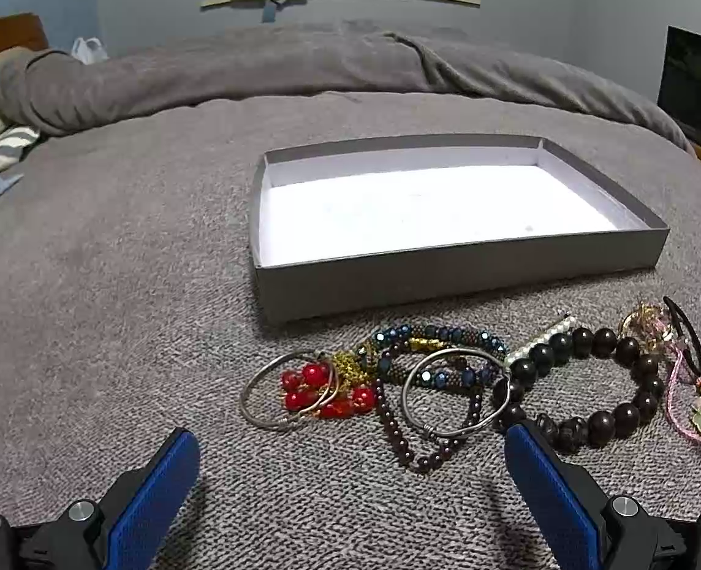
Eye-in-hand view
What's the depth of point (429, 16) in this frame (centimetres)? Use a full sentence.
The depth of point (429, 16) is 182.5 centimetres.
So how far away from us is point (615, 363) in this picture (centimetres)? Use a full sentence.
Point (615, 363) appears at a camera distance of 16.1 centimetres.
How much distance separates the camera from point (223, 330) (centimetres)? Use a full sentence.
Along the camera's viewing axis, point (223, 330) is 19.7 centimetres out.
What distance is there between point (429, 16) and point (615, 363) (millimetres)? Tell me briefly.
Straight-line distance, point (429, 16) to point (615, 363): 2383 millimetres.
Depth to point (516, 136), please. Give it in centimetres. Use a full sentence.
Point (516, 136) lies at roughly 34.9 centimetres from the camera.
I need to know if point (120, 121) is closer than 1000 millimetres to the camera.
Yes.
